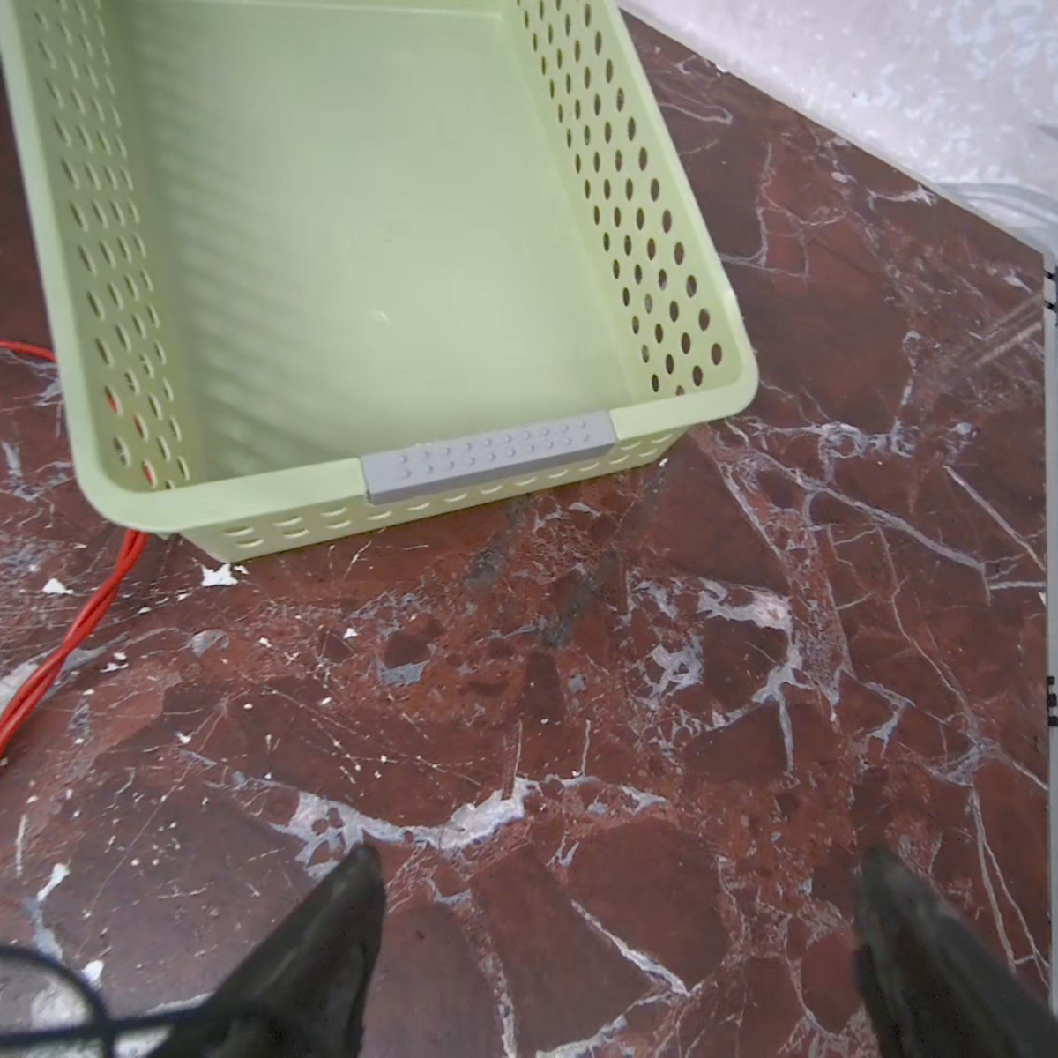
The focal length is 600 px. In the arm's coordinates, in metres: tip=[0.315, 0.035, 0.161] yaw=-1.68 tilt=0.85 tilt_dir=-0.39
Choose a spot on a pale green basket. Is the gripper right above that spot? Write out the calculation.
Pale green basket: at (374, 244)
Where the gripper would land: (492, 805)
Offset right in the image: about -0.069 m
Offset up in the image: about 0.230 m
Image right, in the arm's axes = (cos(yaw), sin(yaw)) = (cos(-1.68), sin(-1.68)) = (-0.109, -0.994)
Image up, in the arm's axes = (-sin(yaw), cos(yaw)) = (0.994, -0.109)
Move = offset right * image right + offset up * image up = -0.069 * (-0.109, -0.994) + 0.230 * (0.994, -0.109) = (0.236, 0.044) m
Goal = tip + move = (0.315, 0.035) + (0.236, 0.044) = (0.551, 0.079) m
Length of the move = sqrt(0.236^2 + 0.044^2) = 0.240 m
Lined up (within 0.02 m)? 0.240 >= 0.02, so no
